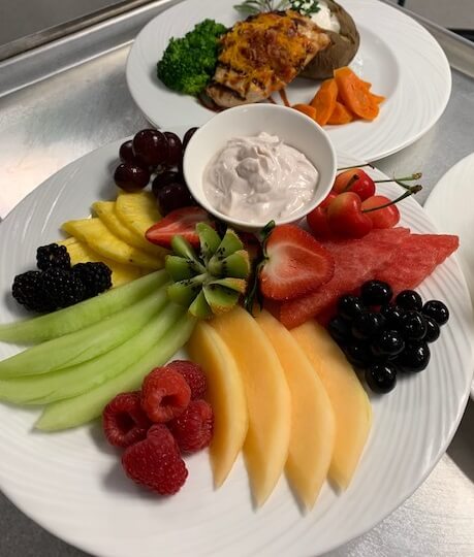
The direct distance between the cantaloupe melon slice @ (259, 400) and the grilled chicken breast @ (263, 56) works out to 29.8 centimetres.
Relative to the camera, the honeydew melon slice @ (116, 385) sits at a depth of 44.1 centimetres.
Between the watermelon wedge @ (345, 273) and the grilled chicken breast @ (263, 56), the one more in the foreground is the watermelon wedge.
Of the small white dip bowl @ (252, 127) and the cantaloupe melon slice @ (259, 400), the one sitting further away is the small white dip bowl.
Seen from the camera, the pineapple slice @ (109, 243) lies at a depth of 49.4 centimetres.
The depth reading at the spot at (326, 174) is 50.6 centimetres.
